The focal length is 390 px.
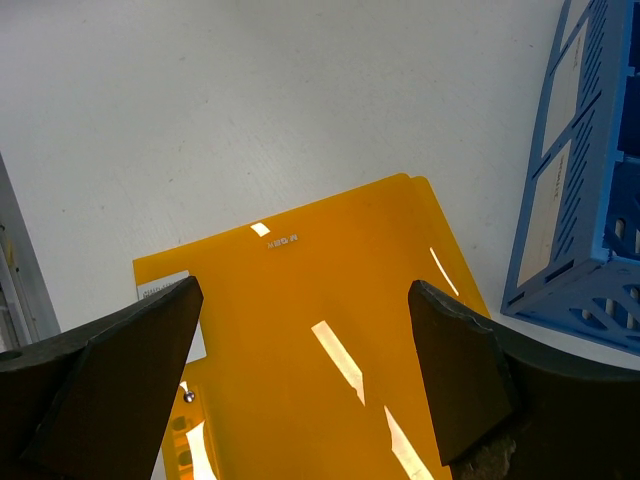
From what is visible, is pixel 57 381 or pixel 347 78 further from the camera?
pixel 347 78

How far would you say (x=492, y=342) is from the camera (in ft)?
0.283

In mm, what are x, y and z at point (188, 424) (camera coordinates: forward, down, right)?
(268, 123, -91)

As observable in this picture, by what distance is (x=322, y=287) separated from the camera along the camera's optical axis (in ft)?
0.981

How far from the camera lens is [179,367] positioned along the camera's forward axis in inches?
5.10

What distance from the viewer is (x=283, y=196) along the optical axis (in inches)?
13.17

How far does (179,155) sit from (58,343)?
1.000ft

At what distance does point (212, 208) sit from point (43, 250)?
6.14 inches

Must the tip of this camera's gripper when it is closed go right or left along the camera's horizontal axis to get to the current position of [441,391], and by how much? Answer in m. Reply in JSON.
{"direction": "right", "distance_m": 0.041}

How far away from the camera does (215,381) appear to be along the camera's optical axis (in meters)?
0.278

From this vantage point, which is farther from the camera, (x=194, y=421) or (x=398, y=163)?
(x=398, y=163)

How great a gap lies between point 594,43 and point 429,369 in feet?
0.810

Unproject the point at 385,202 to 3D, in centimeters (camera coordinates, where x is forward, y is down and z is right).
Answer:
(32.1, -3.6, 5.3)

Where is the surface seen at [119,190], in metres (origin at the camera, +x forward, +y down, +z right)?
(0.355, -0.051, -0.183)

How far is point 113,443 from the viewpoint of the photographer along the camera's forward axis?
8.9 cm

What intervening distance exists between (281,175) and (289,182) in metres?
0.010

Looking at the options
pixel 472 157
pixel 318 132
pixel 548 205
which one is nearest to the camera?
pixel 548 205

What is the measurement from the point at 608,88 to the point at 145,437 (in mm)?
257

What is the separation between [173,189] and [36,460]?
30.5 centimetres

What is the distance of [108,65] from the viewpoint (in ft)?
1.355

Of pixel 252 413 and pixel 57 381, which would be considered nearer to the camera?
pixel 57 381

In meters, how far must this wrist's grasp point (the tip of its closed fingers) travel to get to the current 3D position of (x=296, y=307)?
0.148

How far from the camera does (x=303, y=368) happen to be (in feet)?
0.912

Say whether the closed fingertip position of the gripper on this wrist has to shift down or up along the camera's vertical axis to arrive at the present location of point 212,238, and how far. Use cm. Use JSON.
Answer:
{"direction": "up", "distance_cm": 2.3}

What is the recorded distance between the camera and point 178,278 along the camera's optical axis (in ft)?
1.007

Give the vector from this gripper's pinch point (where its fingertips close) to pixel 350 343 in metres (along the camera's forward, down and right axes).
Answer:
(0.133, 0.054, 0.028)

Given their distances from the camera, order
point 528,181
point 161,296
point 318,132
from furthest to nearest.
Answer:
point 318,132 > point 528,181 > point 161,296
